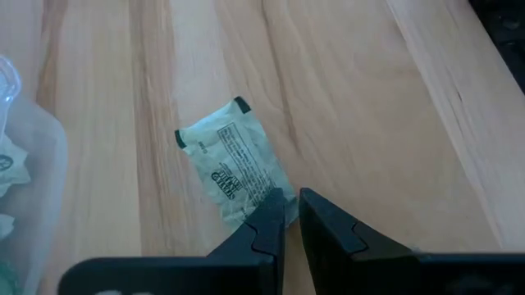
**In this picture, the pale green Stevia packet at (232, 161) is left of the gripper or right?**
Left!

